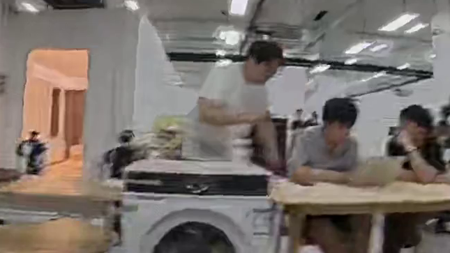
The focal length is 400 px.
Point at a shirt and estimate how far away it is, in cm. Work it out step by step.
Pixel: (310, 150)
Edges: (291, 149), (356, 148)
Size in pixels = sqrt((356 - 291)**2 + (149 - 148)**2) = 65 px
Physical size ~ 41.0 cm
Depth = focal length * physical size / size in pixels = 400 * 41.0 / 65 = 252.3 cm
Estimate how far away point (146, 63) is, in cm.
706.6
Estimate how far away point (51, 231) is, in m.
2.011
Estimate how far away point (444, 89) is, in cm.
644.1
